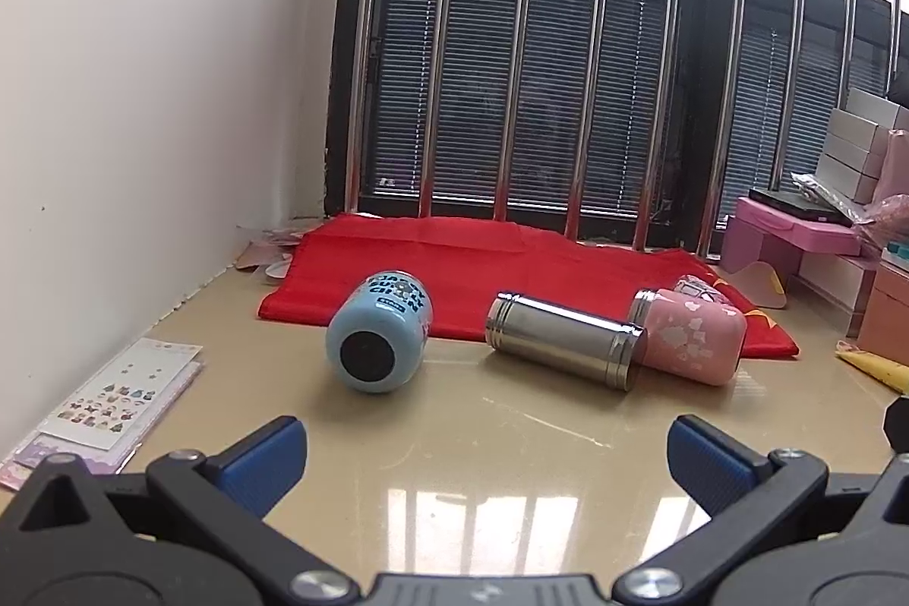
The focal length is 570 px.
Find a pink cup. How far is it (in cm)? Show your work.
Location: (695, 337)
Endpoints: (674, 373), (694, 296)
Apparent span = sqrt((694 - 674)**2 + (373 - 296)**2) = 80 px
Physical span ~ 8.0 cm
Depth = focal length * physical span / apparent span = 570 * 8.0 / 80 = 57.0 cm
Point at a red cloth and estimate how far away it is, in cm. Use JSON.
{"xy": [463, 262], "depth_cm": 75.3}
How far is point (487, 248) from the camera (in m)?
0.78
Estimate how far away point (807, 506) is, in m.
0.08
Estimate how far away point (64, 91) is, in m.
0.35
